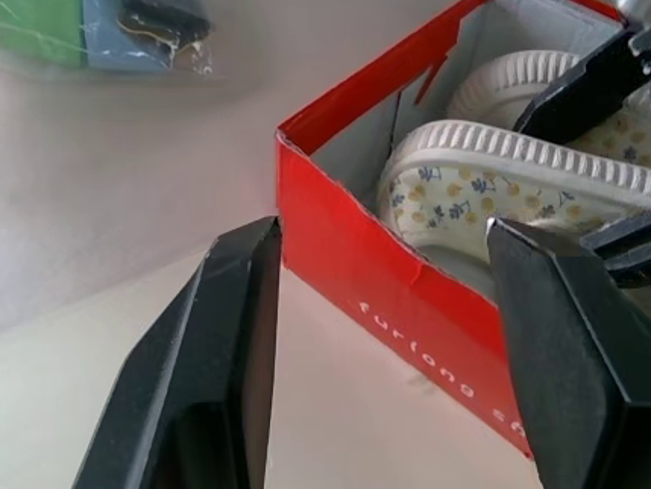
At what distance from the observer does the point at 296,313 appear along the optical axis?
0.249 metres

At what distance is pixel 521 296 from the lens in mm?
89

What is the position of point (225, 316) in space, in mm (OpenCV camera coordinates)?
(-12, 8, 70)

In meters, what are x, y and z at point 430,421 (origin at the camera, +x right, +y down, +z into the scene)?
(0.039, 0.065, 0.224)

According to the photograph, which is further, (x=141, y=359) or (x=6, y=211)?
(x=6, y=211)

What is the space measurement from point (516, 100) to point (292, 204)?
108 mm

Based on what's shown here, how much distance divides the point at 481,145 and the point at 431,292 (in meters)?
0.060

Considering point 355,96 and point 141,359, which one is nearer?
point 141,359

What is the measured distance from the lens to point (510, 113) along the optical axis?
0.253 metres

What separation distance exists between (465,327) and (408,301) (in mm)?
23

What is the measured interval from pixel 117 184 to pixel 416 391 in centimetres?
16.9

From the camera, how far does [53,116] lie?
1.011ft

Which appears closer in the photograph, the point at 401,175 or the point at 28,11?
the point at 401,175

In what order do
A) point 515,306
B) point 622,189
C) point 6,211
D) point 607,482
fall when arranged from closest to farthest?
point 607,482, point 515,306, point 622,189, point 6,211

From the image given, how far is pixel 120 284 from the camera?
0.829 ft

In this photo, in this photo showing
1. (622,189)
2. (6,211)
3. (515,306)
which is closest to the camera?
(515,306)

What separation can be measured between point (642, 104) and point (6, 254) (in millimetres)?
266

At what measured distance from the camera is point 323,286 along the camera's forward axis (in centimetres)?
24.9

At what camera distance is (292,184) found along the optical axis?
0.709 ft

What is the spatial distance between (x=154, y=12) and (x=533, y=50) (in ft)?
0.650

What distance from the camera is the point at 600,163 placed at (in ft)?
0.673

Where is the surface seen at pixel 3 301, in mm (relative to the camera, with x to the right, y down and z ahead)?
(-129, 23, 242)

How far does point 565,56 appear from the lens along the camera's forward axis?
0.244m
